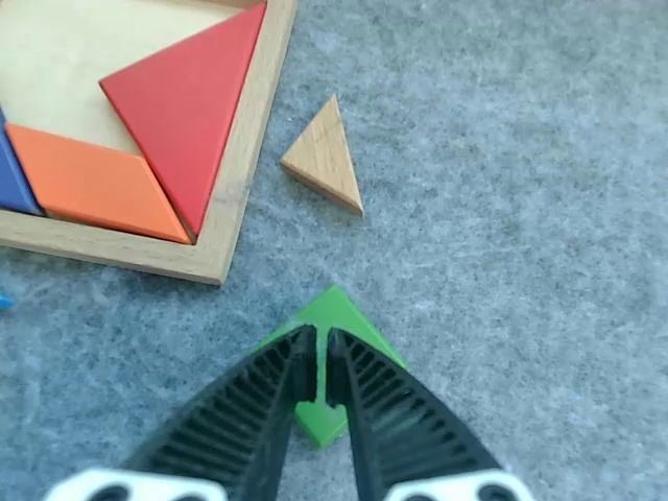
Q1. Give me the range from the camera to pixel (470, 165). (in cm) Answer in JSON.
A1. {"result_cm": 17.4}

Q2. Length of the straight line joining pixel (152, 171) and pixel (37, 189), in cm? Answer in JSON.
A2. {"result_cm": 3.5}

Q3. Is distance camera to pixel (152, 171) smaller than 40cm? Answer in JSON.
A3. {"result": true}

